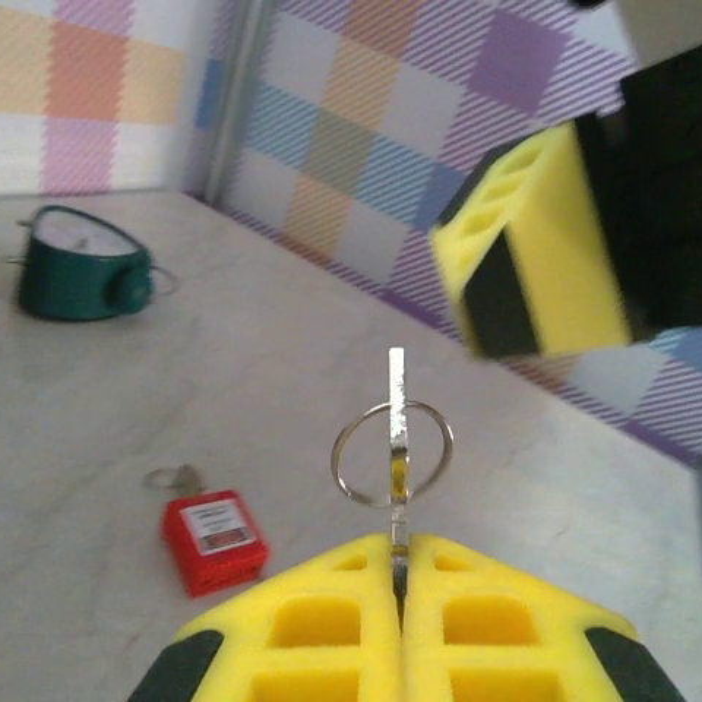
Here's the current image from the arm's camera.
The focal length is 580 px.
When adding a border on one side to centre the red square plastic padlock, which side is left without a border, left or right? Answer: Right
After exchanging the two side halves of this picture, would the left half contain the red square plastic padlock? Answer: No
